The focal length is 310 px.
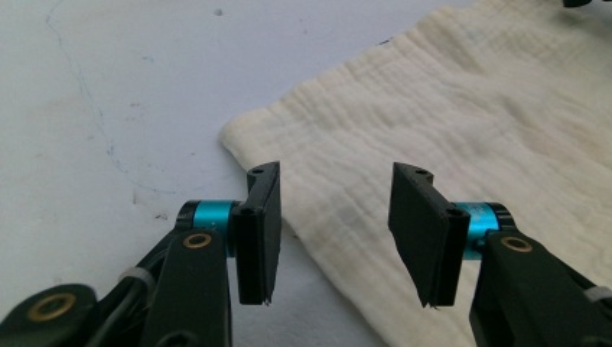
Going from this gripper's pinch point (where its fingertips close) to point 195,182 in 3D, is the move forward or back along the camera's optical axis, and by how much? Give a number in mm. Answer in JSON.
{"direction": "forward", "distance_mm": 30}

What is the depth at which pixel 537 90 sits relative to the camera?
19.8cm

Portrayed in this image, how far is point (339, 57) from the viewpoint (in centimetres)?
19.7

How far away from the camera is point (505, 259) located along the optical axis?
0.207ft

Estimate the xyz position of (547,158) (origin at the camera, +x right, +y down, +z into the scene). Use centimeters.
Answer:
(13.3, -0.8, 17.1)

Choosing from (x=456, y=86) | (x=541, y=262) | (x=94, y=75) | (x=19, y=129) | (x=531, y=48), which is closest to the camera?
(x=541, y=262)

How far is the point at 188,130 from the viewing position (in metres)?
0.157

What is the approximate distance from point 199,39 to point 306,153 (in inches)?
4.12

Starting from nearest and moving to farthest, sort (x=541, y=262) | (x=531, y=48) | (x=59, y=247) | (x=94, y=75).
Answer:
(x=541, y=262)
(x=59, y=247)
(x=94, y=75)
(x=531, y=48)

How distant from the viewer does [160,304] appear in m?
0.053

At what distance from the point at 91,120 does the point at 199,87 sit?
0.056 meters

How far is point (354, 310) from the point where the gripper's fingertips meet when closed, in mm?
48

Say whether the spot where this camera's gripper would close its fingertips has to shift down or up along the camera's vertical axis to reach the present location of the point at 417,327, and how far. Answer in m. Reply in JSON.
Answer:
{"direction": "down", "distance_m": 0.052}

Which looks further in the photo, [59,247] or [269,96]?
[269,96]

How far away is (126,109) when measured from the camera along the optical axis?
16.1cm

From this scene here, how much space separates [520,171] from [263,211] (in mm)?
152

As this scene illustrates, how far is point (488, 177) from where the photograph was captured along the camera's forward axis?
0.160m

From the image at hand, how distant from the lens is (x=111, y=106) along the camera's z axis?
6.33 inches

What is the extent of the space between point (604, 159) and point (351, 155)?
14.4 cm

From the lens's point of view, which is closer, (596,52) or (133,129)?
(133,129)

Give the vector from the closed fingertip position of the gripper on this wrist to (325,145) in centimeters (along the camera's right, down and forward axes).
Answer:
(0.0, -2.2, 4.7)

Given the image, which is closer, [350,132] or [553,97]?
[350,132]

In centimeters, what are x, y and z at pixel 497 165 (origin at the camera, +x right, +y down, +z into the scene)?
(10.1, -0.4, 16.5)

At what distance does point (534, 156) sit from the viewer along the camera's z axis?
0.558 ft

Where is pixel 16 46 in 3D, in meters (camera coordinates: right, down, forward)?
(-0.163, -0.071, 0.175)

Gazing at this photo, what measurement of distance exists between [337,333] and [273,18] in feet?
0.631

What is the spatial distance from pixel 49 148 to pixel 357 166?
0.146 m
